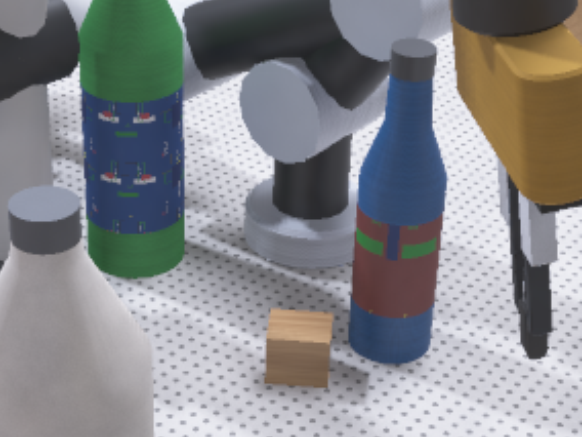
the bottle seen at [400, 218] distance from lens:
99 centimetres
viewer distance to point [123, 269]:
113 centimetres
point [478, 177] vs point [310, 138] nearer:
point [310, 138]
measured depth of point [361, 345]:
105 centimetres
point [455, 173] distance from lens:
130 centimetres
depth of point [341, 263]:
116 centimetres
